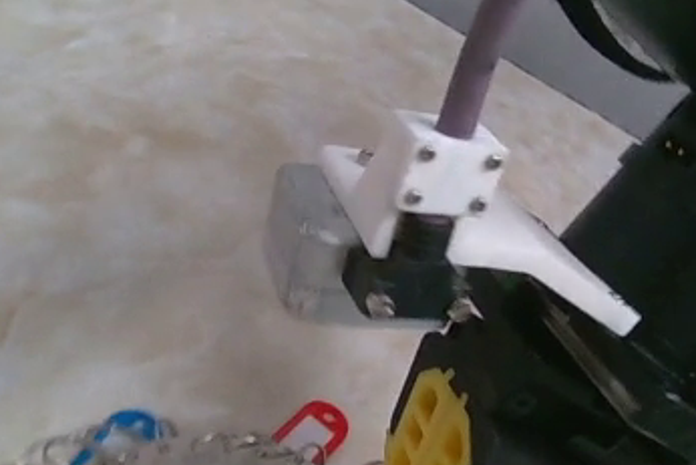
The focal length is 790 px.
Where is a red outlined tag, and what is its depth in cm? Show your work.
Location: (318, 423)
Edge pixels: (296, 415), (335, 449)
Apparent size = sqrt((335 - 296)**2 + (449 - 415)**2) = 52 px
Actual size ~ 2.2 cm
Depth = focal length * actual size / apparent size = 790 * 2.2 / 52 = 33.4 cm
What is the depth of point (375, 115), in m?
0.53
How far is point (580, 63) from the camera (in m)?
0.72
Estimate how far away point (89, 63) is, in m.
0.46
